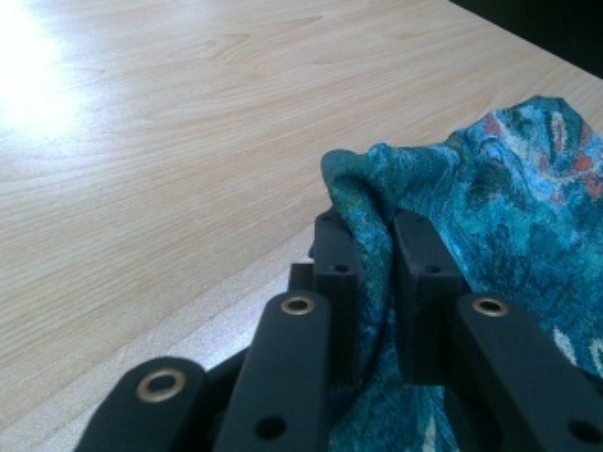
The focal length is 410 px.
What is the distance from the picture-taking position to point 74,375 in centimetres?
12.8

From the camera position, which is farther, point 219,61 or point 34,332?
point 219,61

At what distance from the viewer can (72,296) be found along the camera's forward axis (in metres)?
0.145

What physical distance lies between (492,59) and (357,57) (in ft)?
0.384

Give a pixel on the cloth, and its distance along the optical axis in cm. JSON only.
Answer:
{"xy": [536, 206], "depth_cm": 14.2}

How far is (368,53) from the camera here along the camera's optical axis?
289 millimetres

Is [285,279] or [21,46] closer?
[285,279]

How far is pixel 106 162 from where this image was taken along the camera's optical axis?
0.188 metres

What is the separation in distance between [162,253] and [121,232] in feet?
0.063

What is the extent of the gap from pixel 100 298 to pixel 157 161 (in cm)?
7.2

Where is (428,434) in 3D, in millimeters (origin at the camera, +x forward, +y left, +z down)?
(90, -29, 47)

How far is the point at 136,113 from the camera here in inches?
8.36

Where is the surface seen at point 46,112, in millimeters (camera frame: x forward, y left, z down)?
(205, 123, -55)

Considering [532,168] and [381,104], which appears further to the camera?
[381,104]

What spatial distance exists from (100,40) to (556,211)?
26.4 centimetres

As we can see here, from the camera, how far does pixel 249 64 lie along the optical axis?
0.257 meters

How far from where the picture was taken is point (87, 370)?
5.10 inches

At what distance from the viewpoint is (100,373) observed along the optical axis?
0.129 m
